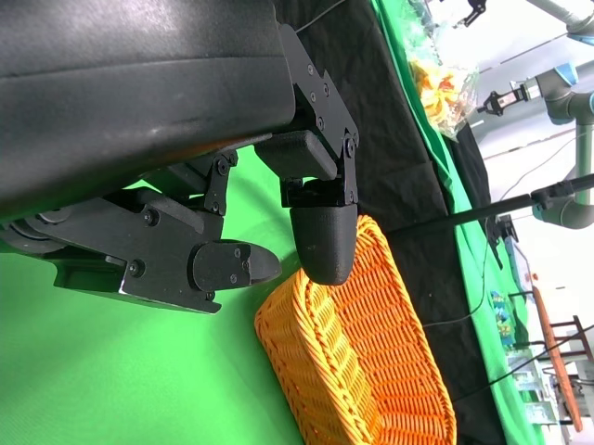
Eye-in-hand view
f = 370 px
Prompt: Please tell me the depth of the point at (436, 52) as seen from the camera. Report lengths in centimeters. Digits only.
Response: 71.4

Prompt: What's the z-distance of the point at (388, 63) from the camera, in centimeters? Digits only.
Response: 70.3

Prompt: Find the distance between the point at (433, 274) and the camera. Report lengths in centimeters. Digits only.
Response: 80.0

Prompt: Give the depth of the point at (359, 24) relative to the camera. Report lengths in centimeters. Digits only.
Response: 69.3

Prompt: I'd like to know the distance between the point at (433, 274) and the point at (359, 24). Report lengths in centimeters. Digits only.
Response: 53.6

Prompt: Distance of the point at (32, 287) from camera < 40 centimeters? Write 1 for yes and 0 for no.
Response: 1

